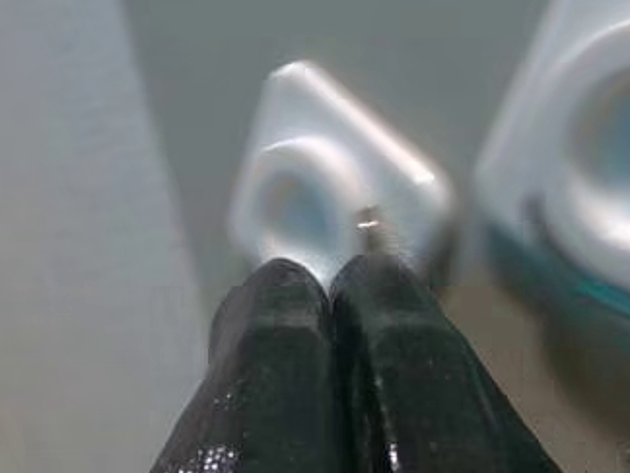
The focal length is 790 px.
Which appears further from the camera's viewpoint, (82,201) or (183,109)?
(82,201)

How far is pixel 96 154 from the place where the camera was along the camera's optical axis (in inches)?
8.31

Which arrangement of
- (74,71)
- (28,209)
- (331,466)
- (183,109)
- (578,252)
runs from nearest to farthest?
(331,466) → (578,252) → (183,109) → (74,71) → (28,209)

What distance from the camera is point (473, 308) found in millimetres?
120

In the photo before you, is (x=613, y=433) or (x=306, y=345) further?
(x=613, y=433)

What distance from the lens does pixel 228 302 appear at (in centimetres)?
8.8

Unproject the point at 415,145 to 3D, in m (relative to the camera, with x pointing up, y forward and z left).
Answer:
(0.014, 0.119, -0.015)

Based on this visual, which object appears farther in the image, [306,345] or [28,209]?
[28,209]

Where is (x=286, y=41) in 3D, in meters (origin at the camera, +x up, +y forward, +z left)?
(0.034, 0.137, 0.005)

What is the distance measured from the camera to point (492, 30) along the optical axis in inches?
4.15

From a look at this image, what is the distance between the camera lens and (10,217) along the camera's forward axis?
272 millimetres

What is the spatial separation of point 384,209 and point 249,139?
45 mm

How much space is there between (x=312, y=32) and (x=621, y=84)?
5.9 centimetres

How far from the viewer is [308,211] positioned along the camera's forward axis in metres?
0.131

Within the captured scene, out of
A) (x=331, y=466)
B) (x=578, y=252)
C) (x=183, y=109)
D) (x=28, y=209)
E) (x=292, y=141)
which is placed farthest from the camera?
(x=28, y=209)

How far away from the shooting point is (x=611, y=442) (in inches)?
4.10

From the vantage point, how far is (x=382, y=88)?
0.122 meters

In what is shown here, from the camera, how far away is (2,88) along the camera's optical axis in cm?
24.6

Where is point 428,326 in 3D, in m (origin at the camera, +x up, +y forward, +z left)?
(-0.009, 0.081, -0.012)

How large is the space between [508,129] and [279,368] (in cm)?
4.8

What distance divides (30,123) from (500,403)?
20.2 centimetres
